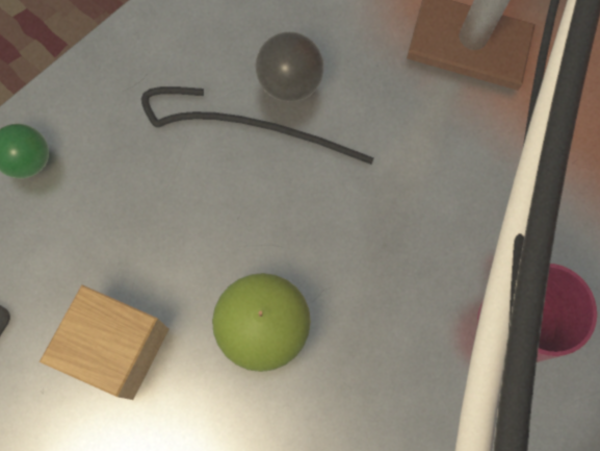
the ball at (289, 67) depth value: 56.2 cm
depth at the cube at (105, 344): 49.5 cm
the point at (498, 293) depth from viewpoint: 27.4 cm
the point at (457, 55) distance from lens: 61.3 cm
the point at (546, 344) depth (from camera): 55.7 cm
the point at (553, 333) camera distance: 55.9 cm
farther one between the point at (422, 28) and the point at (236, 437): The point at (422, 28)
